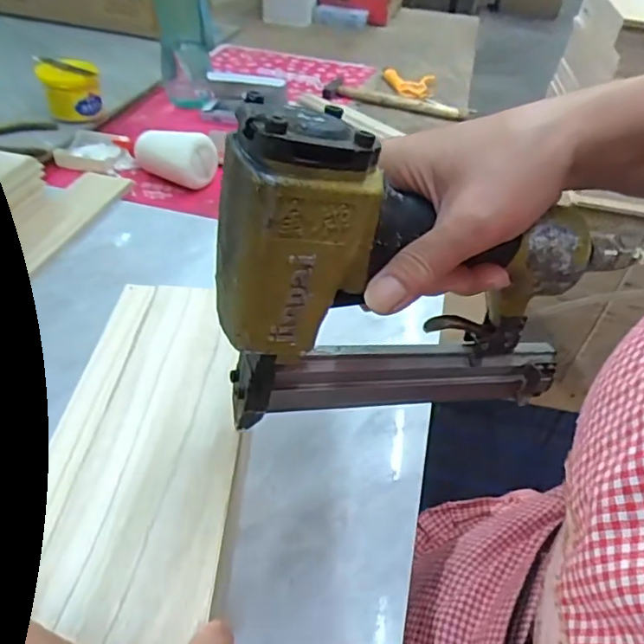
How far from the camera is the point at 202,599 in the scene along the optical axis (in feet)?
0.797

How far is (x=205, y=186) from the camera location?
0.677 m

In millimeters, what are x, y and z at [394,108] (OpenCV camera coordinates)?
(121, -359, 912)

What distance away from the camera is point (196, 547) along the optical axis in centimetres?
25.9

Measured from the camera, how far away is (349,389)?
1.005 ft

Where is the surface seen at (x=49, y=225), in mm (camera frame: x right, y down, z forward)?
(-283, -100, 565)

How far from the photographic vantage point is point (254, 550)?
0.321 metres

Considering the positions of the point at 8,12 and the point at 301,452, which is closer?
the point at 301,452

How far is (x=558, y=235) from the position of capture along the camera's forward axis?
0.277 meters

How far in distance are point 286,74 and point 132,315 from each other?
80.5cm

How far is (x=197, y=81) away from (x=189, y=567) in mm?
838

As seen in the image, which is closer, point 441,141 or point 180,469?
point 441,141

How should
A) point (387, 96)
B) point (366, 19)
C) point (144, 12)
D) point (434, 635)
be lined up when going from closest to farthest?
point (434, 635) → point (387, 96) → point (144, 12) → point (366, 19)

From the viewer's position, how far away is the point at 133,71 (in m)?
0.932

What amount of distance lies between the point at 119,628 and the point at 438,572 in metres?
0.204

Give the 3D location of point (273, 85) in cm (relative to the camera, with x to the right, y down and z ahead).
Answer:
(-7.3, -36.0, 82.5)

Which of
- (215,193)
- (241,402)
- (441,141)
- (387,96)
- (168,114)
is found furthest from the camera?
(387,96)

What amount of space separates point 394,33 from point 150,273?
1.033 meters

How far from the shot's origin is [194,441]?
0.992 ft

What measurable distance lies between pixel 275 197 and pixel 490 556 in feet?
0.891

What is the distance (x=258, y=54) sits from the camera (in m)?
1.076

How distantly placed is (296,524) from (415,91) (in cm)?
83.5

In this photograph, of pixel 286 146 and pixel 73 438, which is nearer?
pixel 286 146
